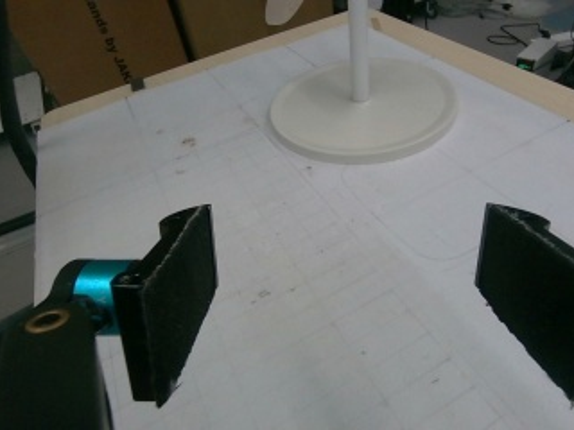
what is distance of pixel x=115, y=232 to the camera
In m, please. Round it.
0.36 metres
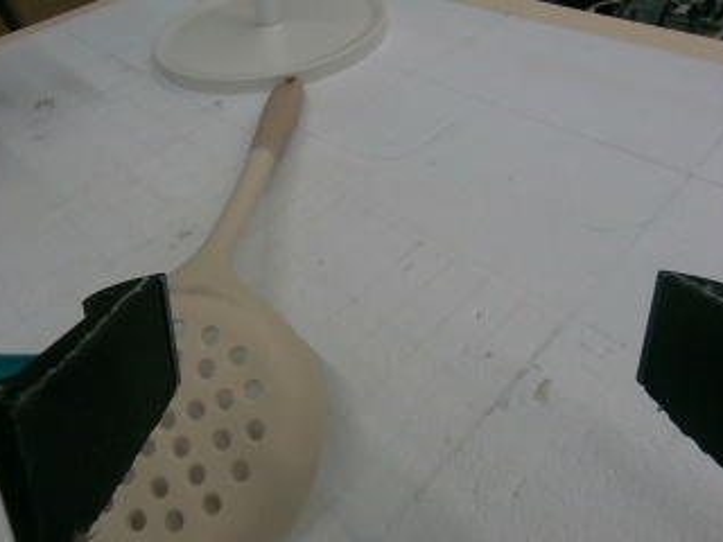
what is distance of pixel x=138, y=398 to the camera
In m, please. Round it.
0.08 metres
